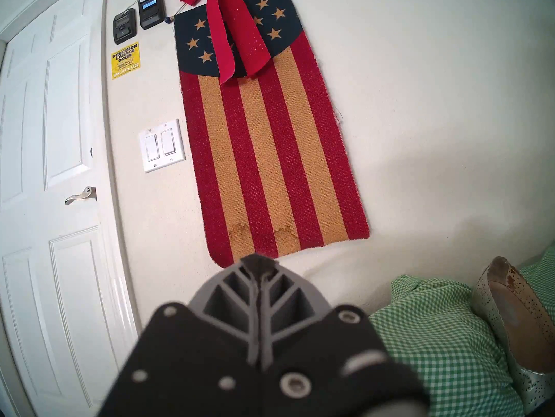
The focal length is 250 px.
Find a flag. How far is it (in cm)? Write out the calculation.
Pixel: (278, 191)
Endpoints: (190, 148), (331, 105)
Size in pixels = √((331 − 190)² + (148 − 105)²) = 147 px
Actual size ≈ 34.2 cm
Depth = focal length × actual size / size in pixels = 250 × 34.2 / 147 = 58.2 cm
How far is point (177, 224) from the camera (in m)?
0.59
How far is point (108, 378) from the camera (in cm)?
66.1
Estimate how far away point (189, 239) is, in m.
0.58
